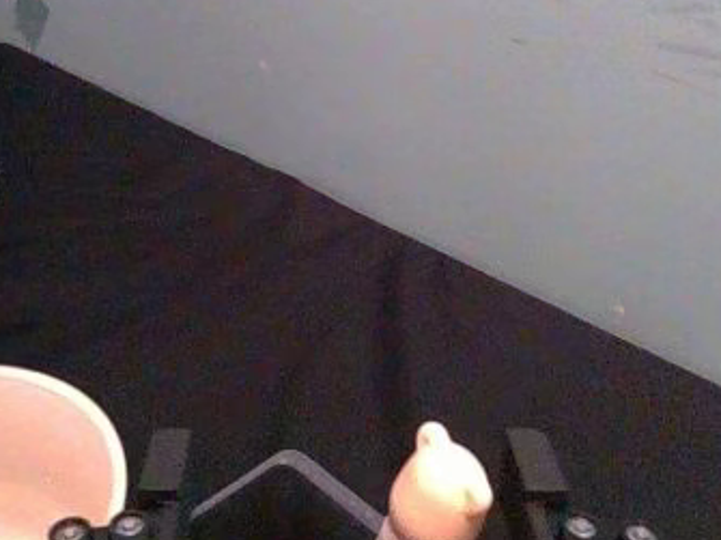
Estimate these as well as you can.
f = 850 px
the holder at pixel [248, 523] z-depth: 8 in.
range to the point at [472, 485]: 6 in.
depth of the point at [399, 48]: 20 in.
